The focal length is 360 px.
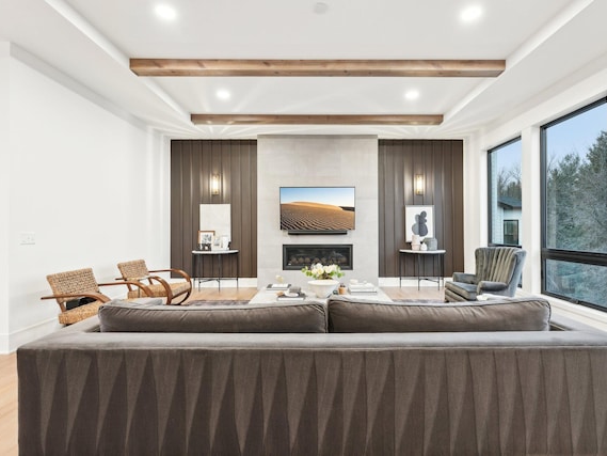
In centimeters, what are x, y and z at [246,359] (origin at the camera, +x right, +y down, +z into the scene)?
(-22, 52, 143)

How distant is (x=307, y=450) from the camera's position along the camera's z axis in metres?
1.43

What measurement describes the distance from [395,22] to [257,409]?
3208mm

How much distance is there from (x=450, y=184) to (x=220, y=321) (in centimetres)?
624

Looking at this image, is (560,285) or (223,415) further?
(560,285)

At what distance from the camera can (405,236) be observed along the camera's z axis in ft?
22.3

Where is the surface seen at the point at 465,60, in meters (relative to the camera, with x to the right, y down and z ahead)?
(1.76, -1.82, 3.86)

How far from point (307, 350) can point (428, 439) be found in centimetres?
58

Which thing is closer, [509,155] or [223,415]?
[223,415]

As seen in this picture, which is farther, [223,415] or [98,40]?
[98,40]

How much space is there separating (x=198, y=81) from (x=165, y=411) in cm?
392

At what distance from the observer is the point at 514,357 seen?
139 cm

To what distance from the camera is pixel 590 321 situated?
3736 millimetres

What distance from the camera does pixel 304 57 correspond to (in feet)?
12.5

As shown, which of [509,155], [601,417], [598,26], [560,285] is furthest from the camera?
[509,155]

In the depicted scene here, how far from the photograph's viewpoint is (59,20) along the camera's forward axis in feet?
9.84

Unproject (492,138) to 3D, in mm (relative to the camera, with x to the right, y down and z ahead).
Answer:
(3085, -1462, 5785)

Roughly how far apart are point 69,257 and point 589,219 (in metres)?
5.77

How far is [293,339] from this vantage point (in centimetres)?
149

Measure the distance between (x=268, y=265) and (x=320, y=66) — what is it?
3635mm

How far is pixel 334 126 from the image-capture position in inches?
231

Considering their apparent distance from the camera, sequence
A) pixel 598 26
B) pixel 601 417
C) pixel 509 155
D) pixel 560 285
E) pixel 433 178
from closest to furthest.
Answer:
pixel 601 417 < pixel 598 26 < pixel 560 285 < pixel 509 155 < pixel 433 178

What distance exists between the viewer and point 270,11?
3.02 metres
